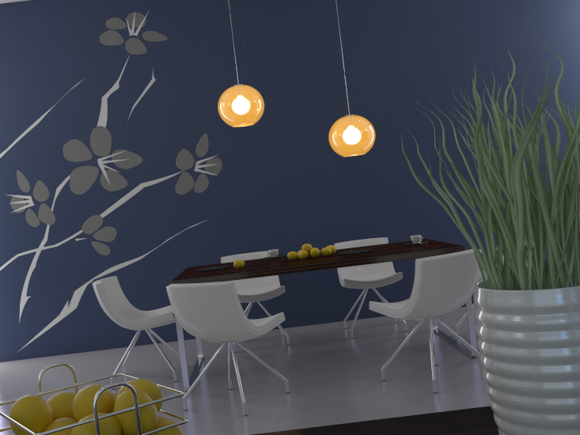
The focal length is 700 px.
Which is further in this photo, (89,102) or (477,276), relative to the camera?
(89,102)

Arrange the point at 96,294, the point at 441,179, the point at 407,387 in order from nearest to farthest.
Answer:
the point at 441,179 < the point at 407,387 < the point at 96,294

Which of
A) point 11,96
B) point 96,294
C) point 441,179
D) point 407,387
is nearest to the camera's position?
point 441,179

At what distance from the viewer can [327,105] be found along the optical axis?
6.93 metres

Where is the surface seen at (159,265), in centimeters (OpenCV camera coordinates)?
(-129, 47, 688)

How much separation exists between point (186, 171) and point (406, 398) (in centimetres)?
355

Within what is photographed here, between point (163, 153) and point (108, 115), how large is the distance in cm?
65

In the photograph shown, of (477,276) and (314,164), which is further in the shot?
(314,164)

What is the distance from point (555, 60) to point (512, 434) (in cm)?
696

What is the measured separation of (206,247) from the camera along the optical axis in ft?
22.6

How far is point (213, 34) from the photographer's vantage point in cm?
687

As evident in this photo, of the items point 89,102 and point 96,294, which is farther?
point 89,102

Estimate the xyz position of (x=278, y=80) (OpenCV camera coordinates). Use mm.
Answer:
(-110, -1351, 6903)

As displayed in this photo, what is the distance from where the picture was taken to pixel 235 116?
5.24 metres

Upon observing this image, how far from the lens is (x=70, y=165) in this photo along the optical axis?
683cm

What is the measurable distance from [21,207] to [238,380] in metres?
3.63

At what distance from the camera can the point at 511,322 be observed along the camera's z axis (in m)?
0.70

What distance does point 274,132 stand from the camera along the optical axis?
272 inches

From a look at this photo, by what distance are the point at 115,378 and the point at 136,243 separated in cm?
168

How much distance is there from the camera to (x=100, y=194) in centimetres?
684

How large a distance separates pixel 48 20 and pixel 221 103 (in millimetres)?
2638

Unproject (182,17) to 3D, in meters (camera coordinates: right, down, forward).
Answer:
(-1.06, -1.96, 6.85)

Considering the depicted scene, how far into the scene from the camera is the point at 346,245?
656 cm
